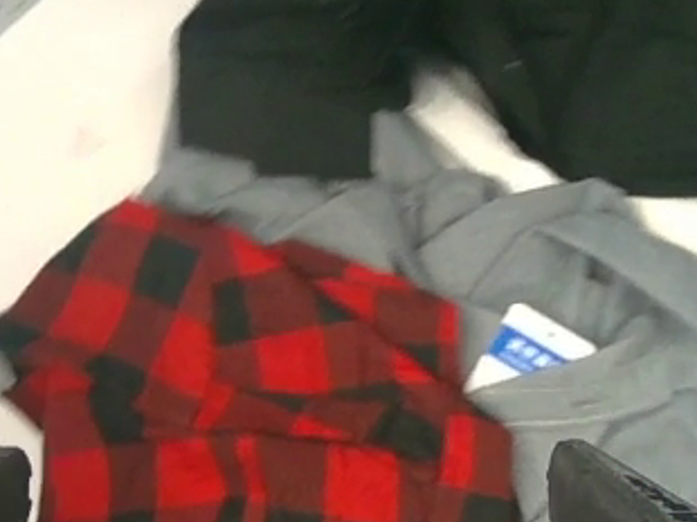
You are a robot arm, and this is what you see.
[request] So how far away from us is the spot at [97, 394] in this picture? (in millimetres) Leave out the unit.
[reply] 507
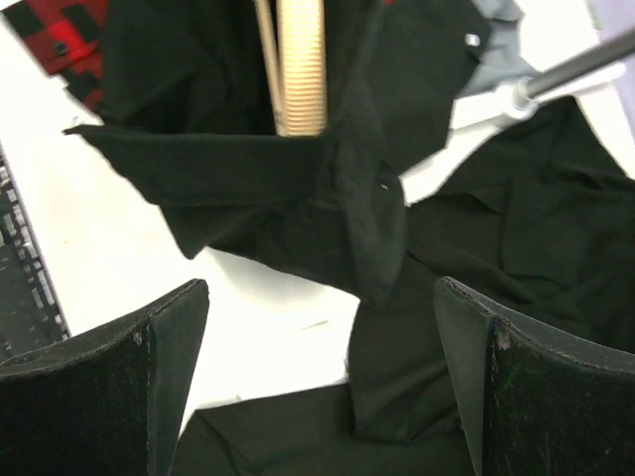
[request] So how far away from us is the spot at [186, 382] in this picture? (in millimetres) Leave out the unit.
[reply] 124
